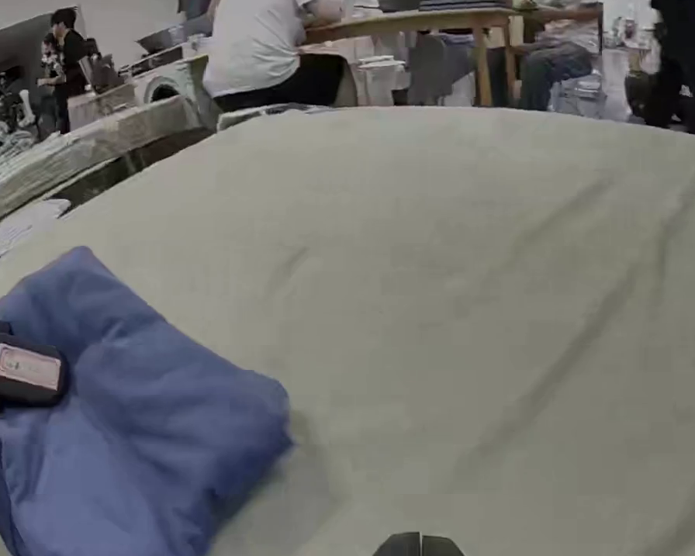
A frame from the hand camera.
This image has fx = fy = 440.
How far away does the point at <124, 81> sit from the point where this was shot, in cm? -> roughly 288.2 centimeters
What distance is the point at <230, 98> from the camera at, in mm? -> roughly 1774 millimeters
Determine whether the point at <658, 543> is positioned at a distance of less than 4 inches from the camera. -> no
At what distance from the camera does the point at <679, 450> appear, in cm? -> roughly 17.9 centimeters
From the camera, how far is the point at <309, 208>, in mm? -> roughly 551 millimeters
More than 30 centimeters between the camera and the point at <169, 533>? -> no
